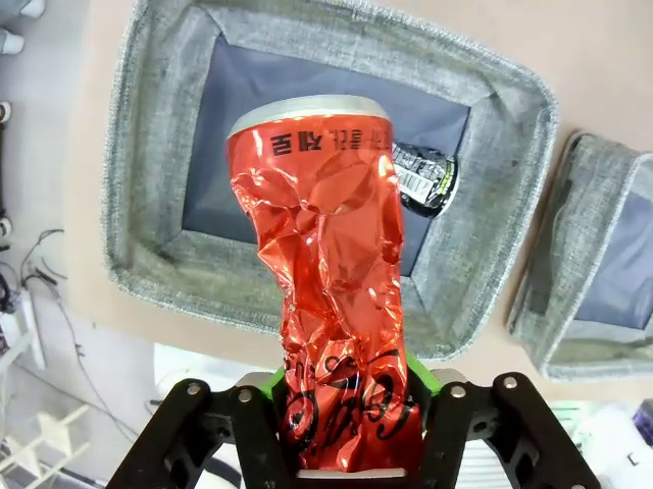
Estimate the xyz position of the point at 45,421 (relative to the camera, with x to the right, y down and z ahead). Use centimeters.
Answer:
(-157.8, 95.0, 145.1)

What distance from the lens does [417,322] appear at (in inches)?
12.43

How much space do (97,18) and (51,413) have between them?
7.663 ft

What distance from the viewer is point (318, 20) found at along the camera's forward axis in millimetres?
231

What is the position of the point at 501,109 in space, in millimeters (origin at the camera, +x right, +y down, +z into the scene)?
(134, -110, 255)

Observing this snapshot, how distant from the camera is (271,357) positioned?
363 mm

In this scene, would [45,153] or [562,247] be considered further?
[45,153]

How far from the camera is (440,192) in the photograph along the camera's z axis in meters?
0.249

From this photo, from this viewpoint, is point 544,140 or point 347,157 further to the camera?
point 544,140

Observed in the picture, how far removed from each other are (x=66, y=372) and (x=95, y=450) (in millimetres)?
642

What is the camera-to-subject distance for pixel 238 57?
253mm

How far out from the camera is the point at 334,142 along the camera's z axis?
95 millimetres

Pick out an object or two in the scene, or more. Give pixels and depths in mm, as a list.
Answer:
- crushed red can [332, 295]: 98 mm

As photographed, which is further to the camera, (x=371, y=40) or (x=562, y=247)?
(x=562, y=247)

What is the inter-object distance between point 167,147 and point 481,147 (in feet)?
0.830

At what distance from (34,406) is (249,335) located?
2344 millimetres

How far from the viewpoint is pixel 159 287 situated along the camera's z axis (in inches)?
10.24

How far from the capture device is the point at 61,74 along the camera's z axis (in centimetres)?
99.1
